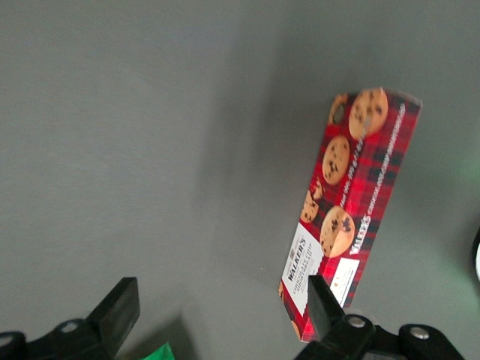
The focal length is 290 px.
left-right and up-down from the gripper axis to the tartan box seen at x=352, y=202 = right by 104 mm and up by 24 mm
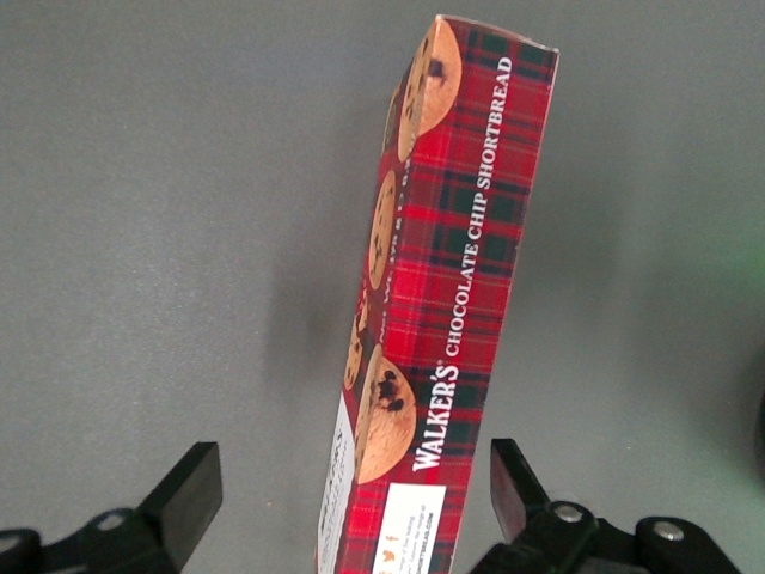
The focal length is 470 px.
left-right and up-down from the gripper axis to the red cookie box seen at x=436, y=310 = right by 27 mm and up by 51 mm
